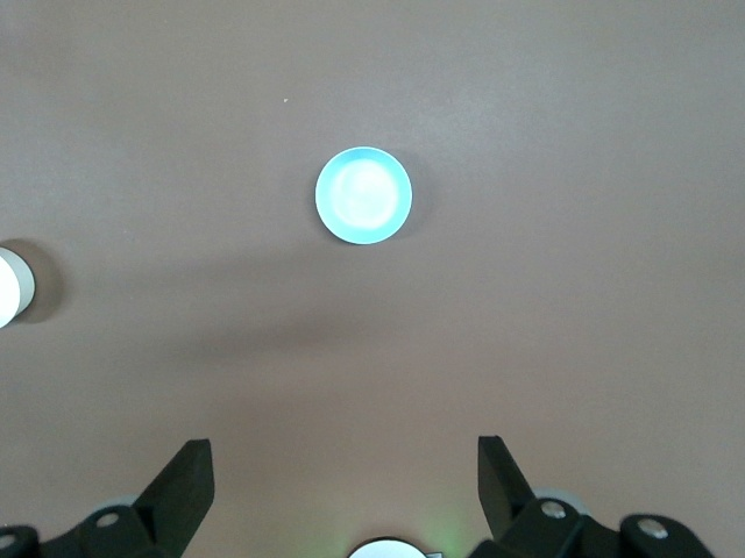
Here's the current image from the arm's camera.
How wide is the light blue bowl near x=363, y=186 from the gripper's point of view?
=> 0.123 m
